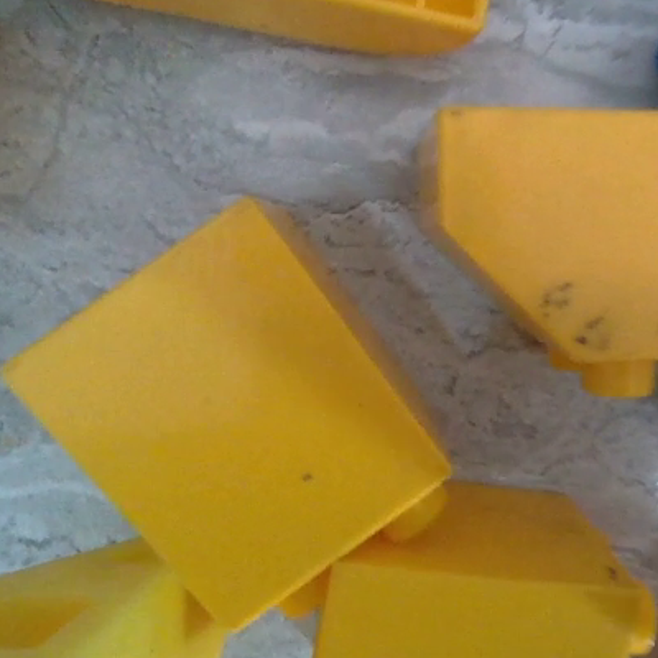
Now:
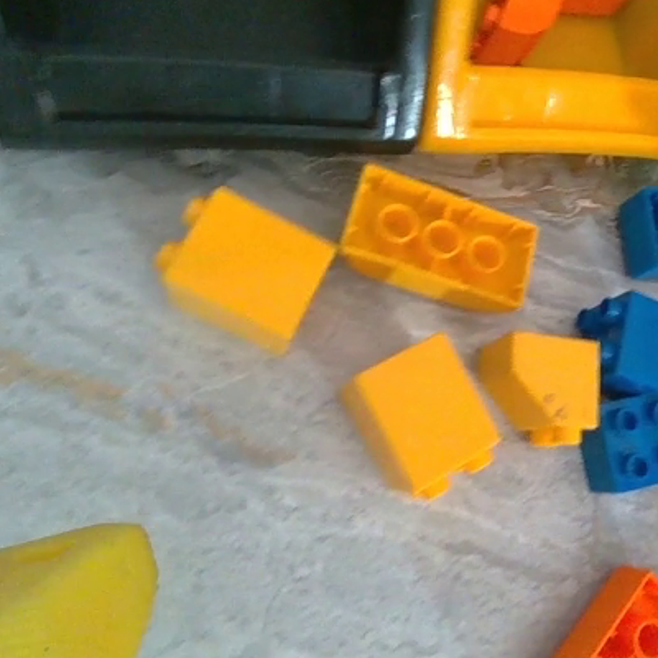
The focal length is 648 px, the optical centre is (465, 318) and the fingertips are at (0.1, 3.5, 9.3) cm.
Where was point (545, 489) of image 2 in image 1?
[589, 439]
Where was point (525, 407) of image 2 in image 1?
[512, 300]
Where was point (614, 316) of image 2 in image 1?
out of view
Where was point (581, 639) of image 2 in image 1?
out of view
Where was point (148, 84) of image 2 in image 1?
out of view
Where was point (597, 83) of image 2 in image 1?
out of view
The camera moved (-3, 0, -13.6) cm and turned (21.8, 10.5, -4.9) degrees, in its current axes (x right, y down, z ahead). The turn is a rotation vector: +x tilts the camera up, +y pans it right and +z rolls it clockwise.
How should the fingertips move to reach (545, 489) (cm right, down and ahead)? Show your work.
In image 1: (589, 439)
Lens distortion: small
Corrected for the turn = (589, 439) rotated by (-21.8, -10.5, 4.9) degrees = (454, 731)
Shift in y = 731 - 489 = 242 px
Pixels from centre = 731 - 318 = 413 px
Depth = (focal length * move down - pixels from centre * move ahead) / shift = (648 * 0 - 413 * (-13.6)) / 242 = (0 - (-5616.8)) / 242 = 5616.8 / 242 = 23.2 cm
Right of the camera = (x - centre x) * depth / focal length = (545 - 465) * 23.2 / 648 = 2.9 cm
Down from the camera = (y - centre y) * depth / focal length = (489 - 318) * 23.2 / 648 = 6.1 cm
From the fingertips = (right, down, depth) - fingertips = (2.9, 6.1, 23.2) - (0.1, 3.5, 9.3) = (2.8, 2.6, 13.9) cm
Between the fingers? no
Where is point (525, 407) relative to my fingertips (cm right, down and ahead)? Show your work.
In image 1: (512, 300)
Lens distortion: small
Corrected for the turn = (512, 300) rotated by (-21.8, -10.5, 4.9) degrees = (381, 557)
Shift in y = 557 - 407 = 150 px
Pixels from centre = 557 - 318 = 239 px
Depth = (focal length * move down - pixels from centre * move ahead) / shift = (648 * 0 - 239 * (-13.6)) / 150 = (0 - (-3250.4)) / 150 = 3250.4 / 150 = 21.7 cm
Right of the camera = (x - centre x) * depth / focal length = (525 - 465) * 21.7 / 648 = 2.0 cm
Down from the camera = (y - centre y) * depth / focal length = (407 - 318) * 21.7 / 648 = 3.0 cm
From the fingertips = (right, down, depth) - fingertips = (2.0, 3.0, 21.7) - (0.1, 3.5, 9.3) = (1.9, -0.5, 12.4) cm
Between the fingers? no
